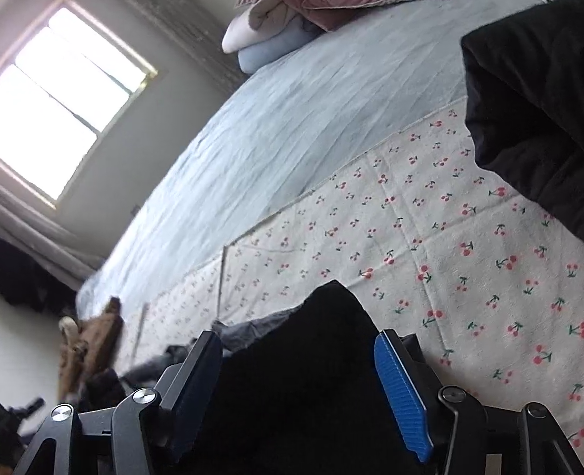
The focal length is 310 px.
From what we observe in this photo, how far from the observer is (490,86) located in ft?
0.604

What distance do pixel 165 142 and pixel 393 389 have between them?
259.3cm

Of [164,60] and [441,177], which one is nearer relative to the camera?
[441,177]

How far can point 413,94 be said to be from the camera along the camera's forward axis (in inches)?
16.86

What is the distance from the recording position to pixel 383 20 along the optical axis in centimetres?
77.8

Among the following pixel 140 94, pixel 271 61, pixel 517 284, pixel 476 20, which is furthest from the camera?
pixel 140 94

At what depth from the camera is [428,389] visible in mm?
76

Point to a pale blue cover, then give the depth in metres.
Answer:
[298,116], 0.677 metres

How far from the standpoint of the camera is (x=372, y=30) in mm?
768

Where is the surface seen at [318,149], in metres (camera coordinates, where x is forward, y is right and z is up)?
(0.518, 0.045, 0.154)

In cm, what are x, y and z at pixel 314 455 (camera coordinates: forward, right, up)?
(19.3, 1.7, -16.9)

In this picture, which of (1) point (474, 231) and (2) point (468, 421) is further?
(1) point (474, 231)

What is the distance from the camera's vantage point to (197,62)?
2.174 meters

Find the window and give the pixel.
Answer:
(51, 97)

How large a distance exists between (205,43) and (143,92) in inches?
25.97

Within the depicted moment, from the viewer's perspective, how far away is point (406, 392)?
0.263ft

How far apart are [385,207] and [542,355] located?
0.231m

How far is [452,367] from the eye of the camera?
192 millimetres

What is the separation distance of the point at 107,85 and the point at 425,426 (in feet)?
9.339
